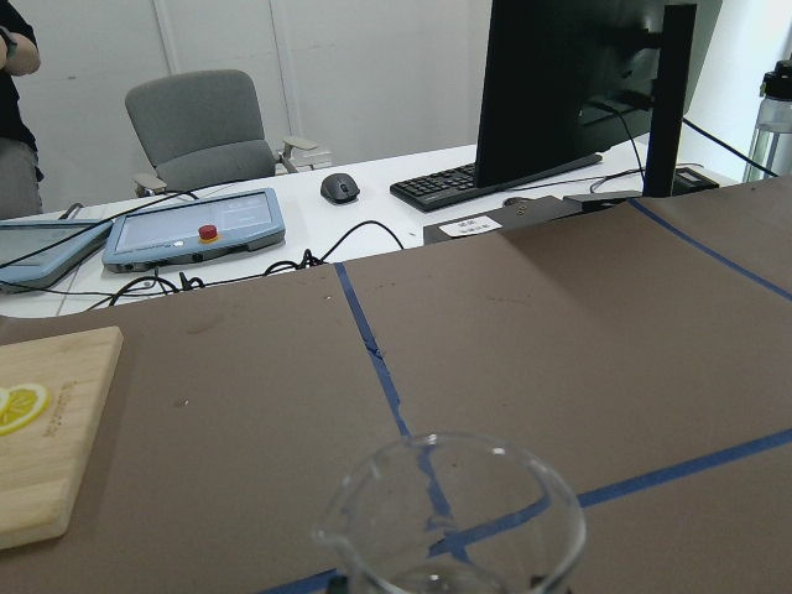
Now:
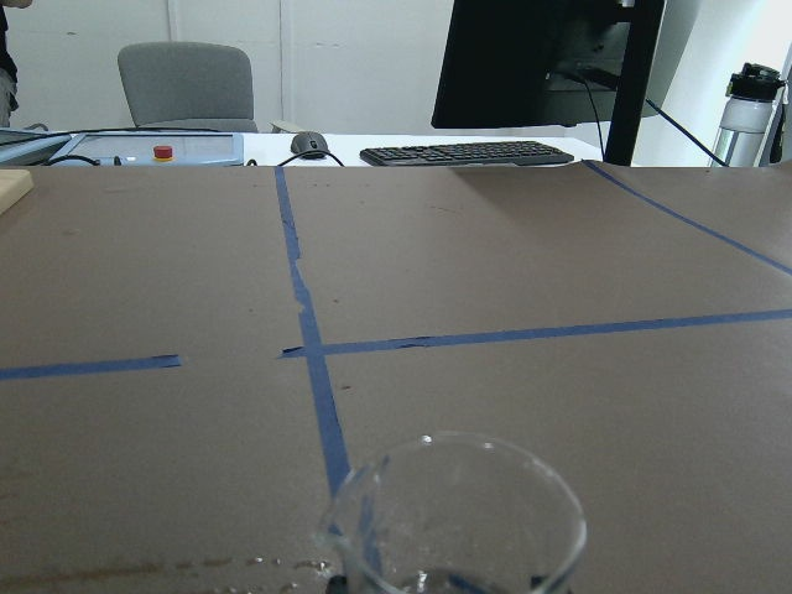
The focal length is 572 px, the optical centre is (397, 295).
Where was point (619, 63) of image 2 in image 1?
[648, 82]
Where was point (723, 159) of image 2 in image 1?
[764, 164]
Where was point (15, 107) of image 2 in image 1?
[41, 177]
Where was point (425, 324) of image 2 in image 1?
[543, 484]
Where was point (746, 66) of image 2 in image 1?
[778, 66]
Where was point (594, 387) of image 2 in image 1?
[721, 551]
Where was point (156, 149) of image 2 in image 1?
[200, 231]
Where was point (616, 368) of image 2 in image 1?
[735, 518]
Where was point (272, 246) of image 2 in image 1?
[370, 391]
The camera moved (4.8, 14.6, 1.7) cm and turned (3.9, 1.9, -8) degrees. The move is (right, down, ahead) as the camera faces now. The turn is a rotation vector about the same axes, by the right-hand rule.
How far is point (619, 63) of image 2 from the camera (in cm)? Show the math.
Same point in image 1: (648, 82)
Lens distortion: small
Corrected for the turn = (648, 82) rotated by (-3.9, -1.9, 8) degrees = (644, 162)
Shift in y = 162 - 63 = 99 px
Pixels from centre = 162 - 295 = -133 px
Depth = (focal length · move down - pixels from centre · move ahead) / shift = (572 · 14.6 - (-133) · 1.7) / 99 = (8351.2 - (-226.1)) / 99 = 8577.3 / 99 = 86.6 cm
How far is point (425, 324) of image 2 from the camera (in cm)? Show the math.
Same point in image 1: (543, 484)
Lens distortion: small
Corrected for the turn = (543, 484) rotated by (-3.9, -1.9, 8) degrees = (496, 544)
Shift in y = 544 - 324 = 220 px
Pixels from centre = 544 - 295 = 249 px
Depth = (focal length · move down - pixels from centre · move ahead) / shift = (572 · 14.6 - 249 · 1.7) / 220 = (8351.2 - 423.3) / 220 = 7927.9 / 220 = 36.0 cm
